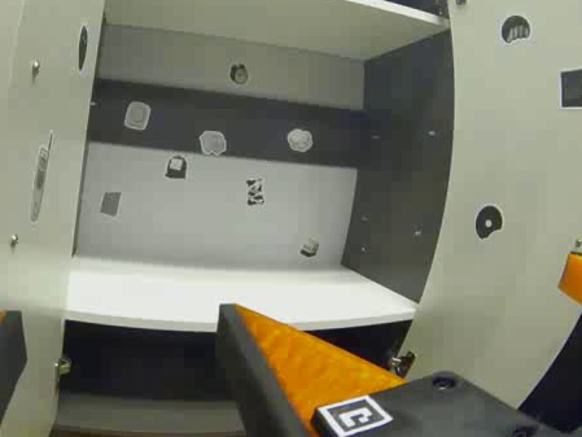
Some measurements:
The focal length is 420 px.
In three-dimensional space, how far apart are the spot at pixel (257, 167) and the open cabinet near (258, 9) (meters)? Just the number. 0.328
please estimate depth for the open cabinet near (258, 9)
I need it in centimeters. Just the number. 54.5
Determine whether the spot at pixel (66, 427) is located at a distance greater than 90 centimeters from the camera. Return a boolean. false
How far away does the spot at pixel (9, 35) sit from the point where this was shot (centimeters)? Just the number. 12.5
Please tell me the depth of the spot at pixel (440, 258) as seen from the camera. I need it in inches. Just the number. 22.1
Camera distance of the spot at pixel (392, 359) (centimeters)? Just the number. 60.8
